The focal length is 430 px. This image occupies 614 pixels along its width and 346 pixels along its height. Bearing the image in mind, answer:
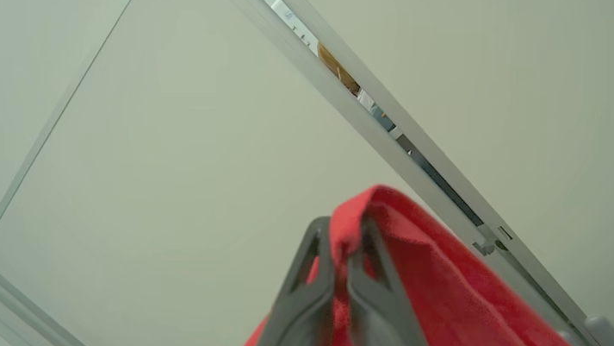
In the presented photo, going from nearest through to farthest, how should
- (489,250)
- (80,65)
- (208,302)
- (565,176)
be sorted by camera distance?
1. (565,176)
2. (489,250)
3. (80,65)
4. (208,302)

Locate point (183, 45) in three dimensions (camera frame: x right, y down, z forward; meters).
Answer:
(-0.230, -0.238, 0.820)

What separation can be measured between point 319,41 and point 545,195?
0.481m

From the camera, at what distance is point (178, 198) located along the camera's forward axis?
0.937 meters

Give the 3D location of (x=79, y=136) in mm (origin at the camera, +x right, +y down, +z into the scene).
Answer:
(-498, -78, 956)

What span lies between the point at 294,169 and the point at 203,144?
0.638 feet

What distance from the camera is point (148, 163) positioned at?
92.9cm

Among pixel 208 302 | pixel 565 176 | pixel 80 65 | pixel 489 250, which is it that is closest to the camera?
pixel 565 176

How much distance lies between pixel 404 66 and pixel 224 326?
720 millimetres

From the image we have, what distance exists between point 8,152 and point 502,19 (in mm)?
1083

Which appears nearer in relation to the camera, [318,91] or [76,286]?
[318,91]

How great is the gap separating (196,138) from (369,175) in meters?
0.359

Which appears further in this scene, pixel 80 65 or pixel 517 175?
pixel 80 65

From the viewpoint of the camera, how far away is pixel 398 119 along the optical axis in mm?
762

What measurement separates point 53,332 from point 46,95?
656 mm

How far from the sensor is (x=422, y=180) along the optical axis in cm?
78.7

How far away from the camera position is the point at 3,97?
967mm

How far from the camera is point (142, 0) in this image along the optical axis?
0.814m

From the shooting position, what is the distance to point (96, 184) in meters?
0.986

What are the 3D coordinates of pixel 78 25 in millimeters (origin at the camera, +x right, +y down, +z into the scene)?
(-446, -288, 860)

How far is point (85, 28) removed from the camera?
2.816 ft

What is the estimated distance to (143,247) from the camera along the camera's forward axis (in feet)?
3.303
